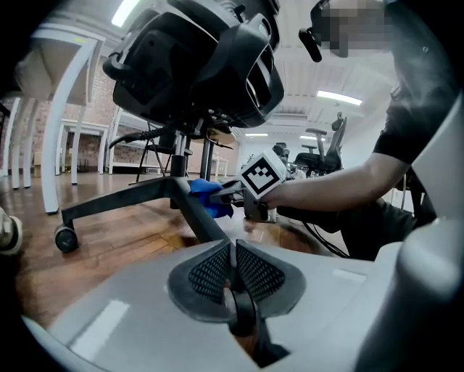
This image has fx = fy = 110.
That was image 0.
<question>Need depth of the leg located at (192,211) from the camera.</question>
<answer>From where the picture was taken, the leg located at (192,211) is about 226 millimeters away.</answer>
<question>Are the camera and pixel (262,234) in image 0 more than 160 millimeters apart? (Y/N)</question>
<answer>Y</answer>
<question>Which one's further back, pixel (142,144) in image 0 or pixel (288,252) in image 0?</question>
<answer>Of the pair pixel (142,144) in image 0 and pixel (288,252) in image 0, the one farther out is pixel (142,144) in image 0.</answer>
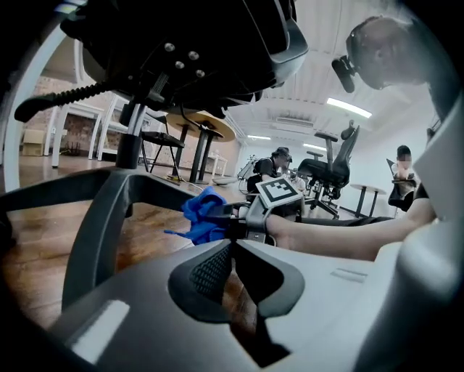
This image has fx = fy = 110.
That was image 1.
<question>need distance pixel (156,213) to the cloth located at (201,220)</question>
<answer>In the real scene, pixel (156,213) and the cloth located at (201,220) are separated by 270 millimeters, point to point.</answer>
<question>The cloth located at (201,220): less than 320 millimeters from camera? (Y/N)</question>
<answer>Y</answer>
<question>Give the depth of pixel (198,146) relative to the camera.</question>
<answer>Relative to the camera, pixel (198,146) sits at a depth of 1238 millimeters.</answer>
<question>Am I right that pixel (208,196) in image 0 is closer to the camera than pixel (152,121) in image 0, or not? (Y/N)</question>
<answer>Y</answer>
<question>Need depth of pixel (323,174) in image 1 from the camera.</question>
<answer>Along the camera's viewing axis, pixel (323,174) in image 1 is 934 millimeters out.</answer>
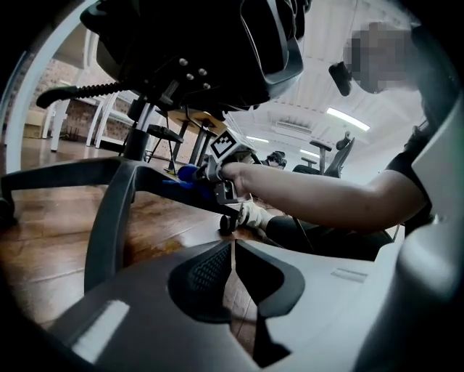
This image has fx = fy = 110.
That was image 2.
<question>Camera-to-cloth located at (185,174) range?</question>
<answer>The cloth located at (185,174) is at a depth of 305 millimeters.</answer>
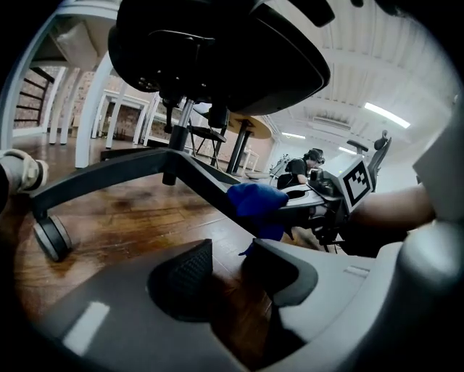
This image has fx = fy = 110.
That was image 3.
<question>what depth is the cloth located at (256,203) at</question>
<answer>The camera is separated from the cloth located at (256,203) by 167 millimeters.</answer>
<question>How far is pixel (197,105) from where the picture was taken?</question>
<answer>The distance between the lens and pixel (197,105) is 1078 millimeters.</answer>
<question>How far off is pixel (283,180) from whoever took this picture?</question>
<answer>Along the camera's viewing axis, pixel (283,180) is 1498 millimeters out.</answer>
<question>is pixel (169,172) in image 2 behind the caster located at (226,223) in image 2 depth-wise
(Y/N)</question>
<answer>Y</answer>
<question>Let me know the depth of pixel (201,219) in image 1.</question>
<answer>The distance from the camera to pixel (201,219) in image 1 is 211 millimeters.</answer>
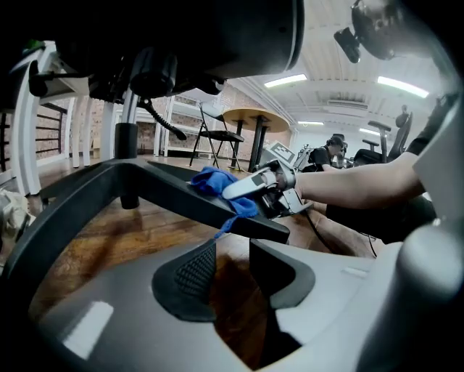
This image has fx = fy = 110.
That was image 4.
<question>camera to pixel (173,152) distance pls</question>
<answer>Pixel (173,152) lies at roughly 2245 millimeters from the camera.</answer>
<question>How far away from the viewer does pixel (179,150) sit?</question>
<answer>The distance between the lens and pixel (179,150) is 1995 millimeters.</answer>
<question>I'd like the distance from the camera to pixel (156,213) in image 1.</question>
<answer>Relative to the camera, pixel (156,213) in image 1 sits at a depth of 361 millimeters.</answer>
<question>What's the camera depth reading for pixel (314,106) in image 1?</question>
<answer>Looking through the camera, pixel (314,106) in image 1 is about 2620 millimeters away.</answer>
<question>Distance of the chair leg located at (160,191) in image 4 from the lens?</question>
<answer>In camera coordinates, the chair leg located at (160,191) in image 4 has a depth of 157 millimeters.</answer>
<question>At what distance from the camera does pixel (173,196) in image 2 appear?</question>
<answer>Seen from the camera, pixel (173,196) in image 2 lies at a depth of 266 millimeters.</answer>
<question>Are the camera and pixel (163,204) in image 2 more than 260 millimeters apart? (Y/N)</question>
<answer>Y</answer>
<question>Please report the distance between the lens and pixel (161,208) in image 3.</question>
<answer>The range from the camera to pixel (161,208) in image 3 is 283 millimeters.</answer>
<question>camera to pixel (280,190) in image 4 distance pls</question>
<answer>Pixel (280,190) in image 4 has a depth from the camera of 213 millimeters.</answer>
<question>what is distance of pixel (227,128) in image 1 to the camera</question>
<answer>The depth of pixel (227,128) in image 1 is 1215 millimeters.</answer>
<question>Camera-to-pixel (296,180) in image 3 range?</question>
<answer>Pixel (296,180) in image 3 sits 1358 millimeters from the camera.</answer>
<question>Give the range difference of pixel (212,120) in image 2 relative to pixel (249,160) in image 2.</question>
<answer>How much farther pixel (212,120) in image 2 is than pixel (249,160) in image 2 from the camera: 867 millimeters.</answer>
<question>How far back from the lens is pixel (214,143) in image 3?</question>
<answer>The camera depth at pixel (214,143) in image 3 is 3383 millimeters.</answer>
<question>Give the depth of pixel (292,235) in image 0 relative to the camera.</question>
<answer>Along the camera's viewing axis, pixel (292,235) in image 0 is 369 millimeters out.</answer>
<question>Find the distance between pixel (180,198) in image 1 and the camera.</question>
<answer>Along the camera's viewing axis, pixel (180,198) in image 1 is 230 millimeters out.</answer>
